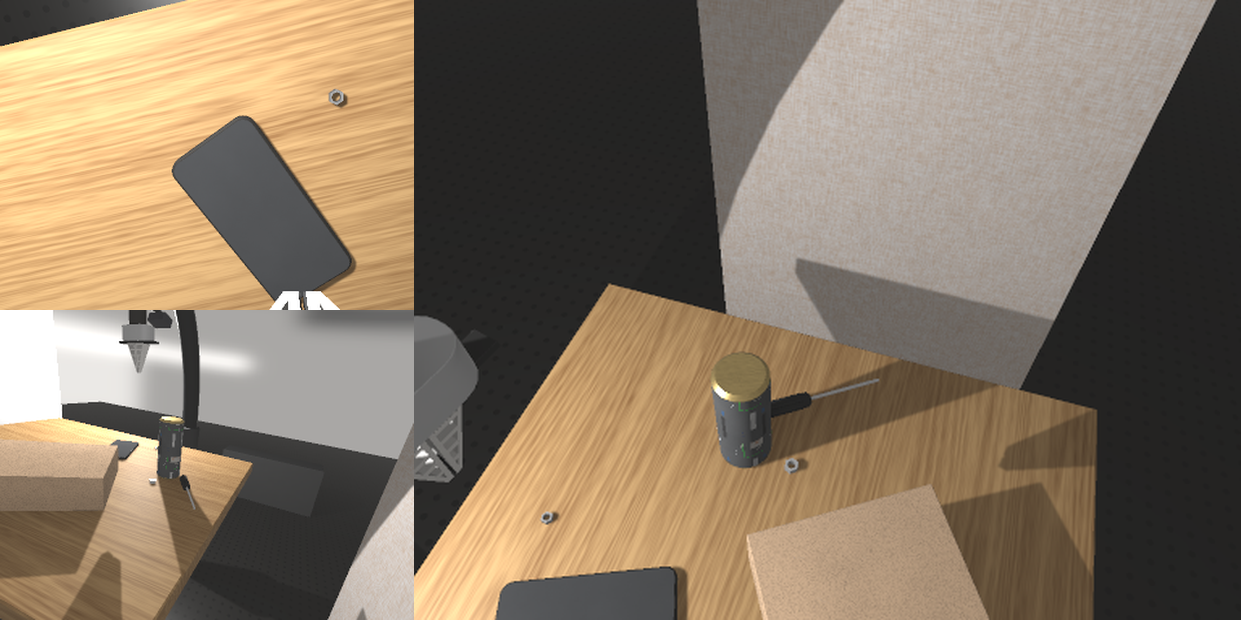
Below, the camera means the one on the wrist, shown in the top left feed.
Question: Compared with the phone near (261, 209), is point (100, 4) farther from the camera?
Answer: yep

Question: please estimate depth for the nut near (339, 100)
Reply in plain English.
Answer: Close to 33.6 cm.

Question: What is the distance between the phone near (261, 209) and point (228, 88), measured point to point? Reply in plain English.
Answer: Around 9.3 cm, point to point.

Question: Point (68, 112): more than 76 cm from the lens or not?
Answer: nope

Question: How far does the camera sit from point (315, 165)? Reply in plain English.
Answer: It's about 35.3 cm away.

